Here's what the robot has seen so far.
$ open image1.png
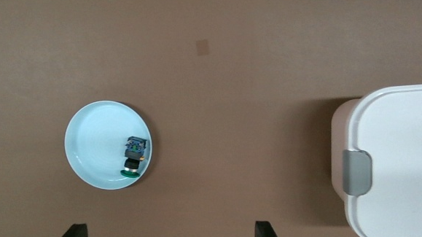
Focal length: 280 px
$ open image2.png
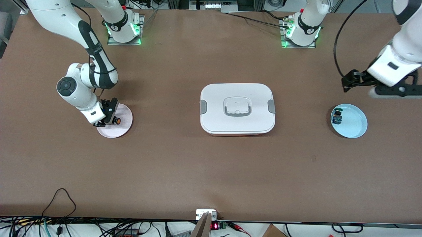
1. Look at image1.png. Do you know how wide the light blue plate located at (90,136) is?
18.4 cm
